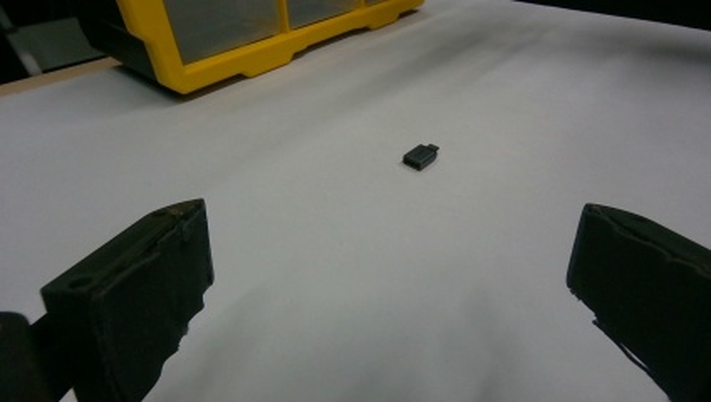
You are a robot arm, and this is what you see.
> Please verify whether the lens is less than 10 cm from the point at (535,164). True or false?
false
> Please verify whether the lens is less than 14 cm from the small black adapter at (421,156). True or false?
false
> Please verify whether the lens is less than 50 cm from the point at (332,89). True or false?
true
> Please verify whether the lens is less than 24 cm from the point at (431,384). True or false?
true
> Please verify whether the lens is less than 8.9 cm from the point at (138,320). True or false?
true
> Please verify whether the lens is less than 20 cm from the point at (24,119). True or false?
false
